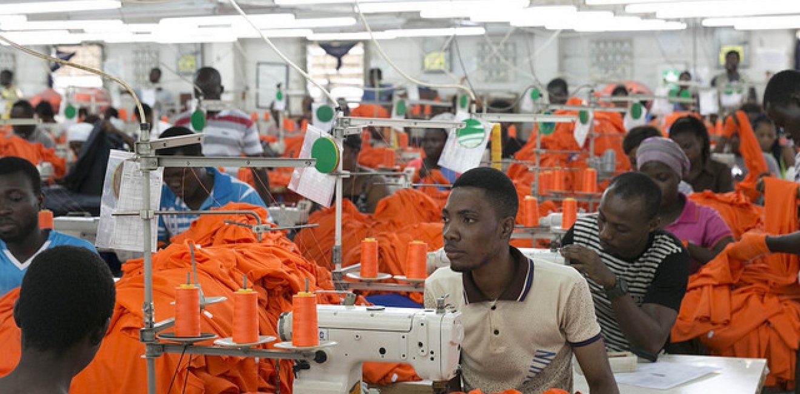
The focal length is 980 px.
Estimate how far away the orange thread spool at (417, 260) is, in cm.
386.1
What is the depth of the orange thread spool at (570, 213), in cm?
497.3
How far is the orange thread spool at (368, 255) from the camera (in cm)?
389.1
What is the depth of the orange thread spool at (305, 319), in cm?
239.1
